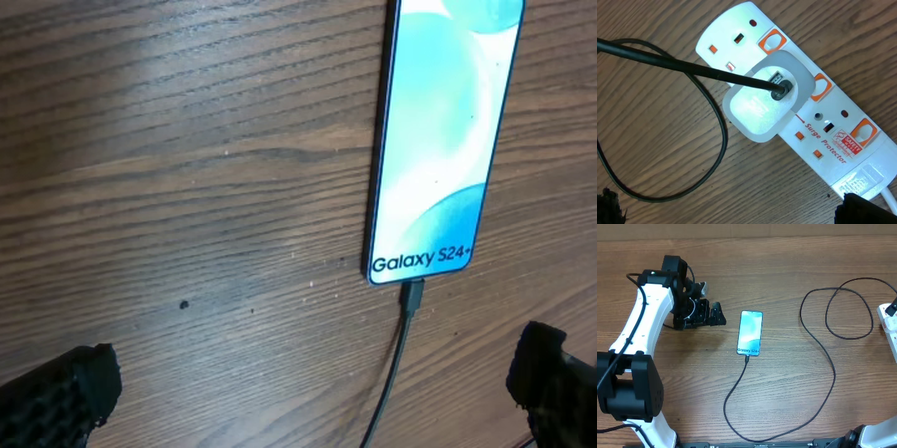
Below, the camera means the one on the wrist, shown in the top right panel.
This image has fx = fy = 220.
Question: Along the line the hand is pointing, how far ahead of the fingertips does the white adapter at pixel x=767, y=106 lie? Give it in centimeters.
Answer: About 8.4 centimeters along the axis.

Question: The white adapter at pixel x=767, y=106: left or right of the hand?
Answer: Should be right.

